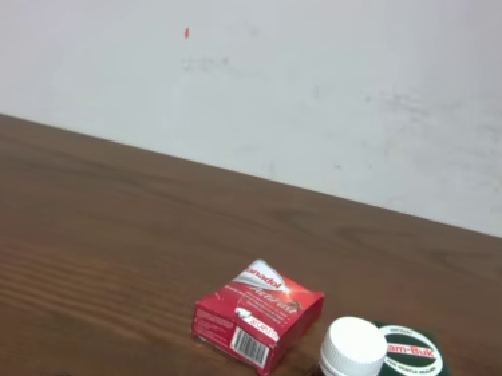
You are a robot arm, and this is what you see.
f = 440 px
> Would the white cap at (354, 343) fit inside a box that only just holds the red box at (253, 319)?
Yes.
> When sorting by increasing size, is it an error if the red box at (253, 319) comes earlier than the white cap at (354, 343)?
Yes.
